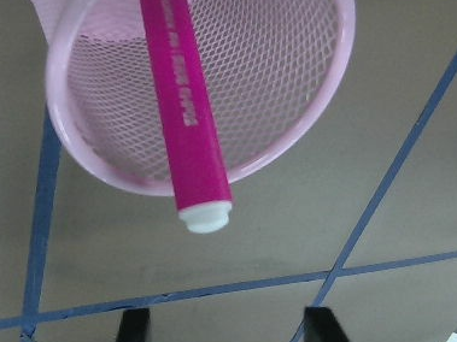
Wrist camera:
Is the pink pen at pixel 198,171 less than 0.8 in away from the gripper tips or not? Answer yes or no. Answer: no
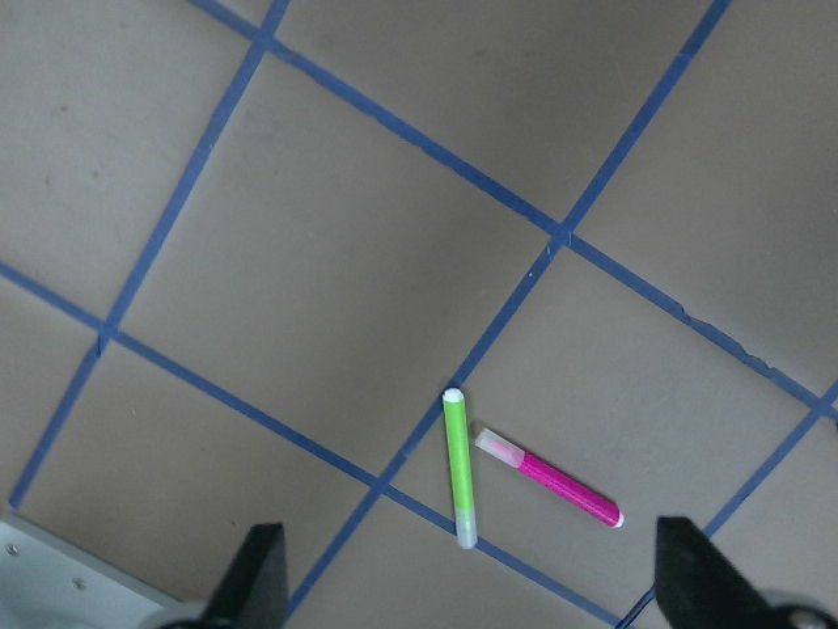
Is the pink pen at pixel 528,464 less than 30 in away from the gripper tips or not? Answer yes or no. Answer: yes
